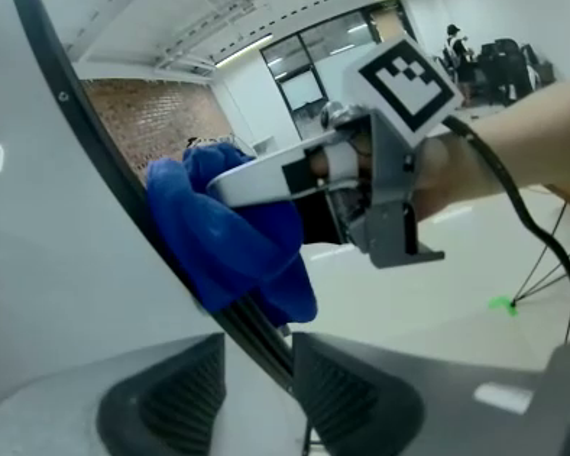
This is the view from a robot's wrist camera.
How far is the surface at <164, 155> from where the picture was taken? 231cm
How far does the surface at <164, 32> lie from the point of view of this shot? 195cm
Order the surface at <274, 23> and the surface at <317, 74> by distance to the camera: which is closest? the surface at <274, 23>
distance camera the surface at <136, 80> 205cm
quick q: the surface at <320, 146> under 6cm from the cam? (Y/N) N
